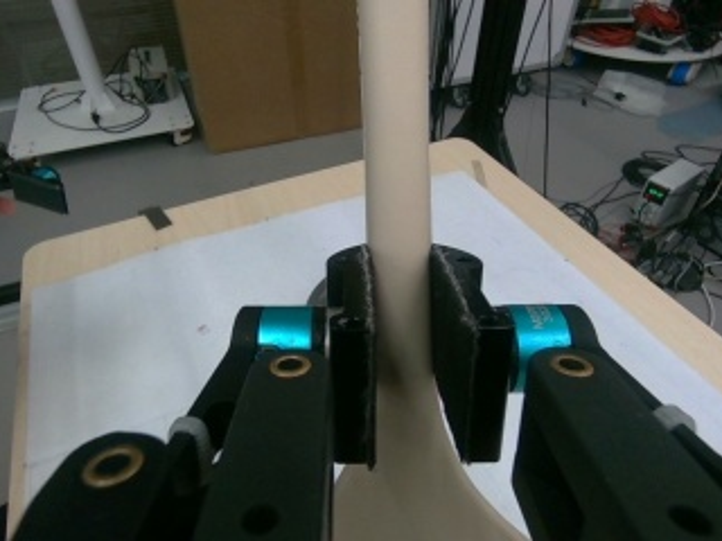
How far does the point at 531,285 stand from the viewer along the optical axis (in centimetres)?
48.2

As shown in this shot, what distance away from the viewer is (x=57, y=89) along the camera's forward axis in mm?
2165

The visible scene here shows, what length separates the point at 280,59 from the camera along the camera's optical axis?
1.789 m

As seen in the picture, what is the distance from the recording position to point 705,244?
1.529 meters

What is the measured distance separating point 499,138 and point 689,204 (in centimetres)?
67.7

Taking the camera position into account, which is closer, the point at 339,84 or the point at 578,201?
the point at 578,201

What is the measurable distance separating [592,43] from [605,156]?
2.893 feet

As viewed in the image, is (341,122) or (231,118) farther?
(341,122)

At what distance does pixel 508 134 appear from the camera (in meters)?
2.102

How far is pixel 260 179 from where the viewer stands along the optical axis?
1802 mm

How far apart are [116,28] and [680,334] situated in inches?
95.58

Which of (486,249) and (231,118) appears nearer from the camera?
(486,249)

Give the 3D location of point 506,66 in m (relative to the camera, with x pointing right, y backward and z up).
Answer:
(0.397, -1.345, 0.559)

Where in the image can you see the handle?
(391, 136)

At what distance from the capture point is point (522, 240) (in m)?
0.534

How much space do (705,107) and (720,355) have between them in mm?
2407

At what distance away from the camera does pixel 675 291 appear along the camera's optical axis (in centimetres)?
139.3

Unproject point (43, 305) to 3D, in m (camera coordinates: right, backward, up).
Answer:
(-0.303, -0.459, -0.033)
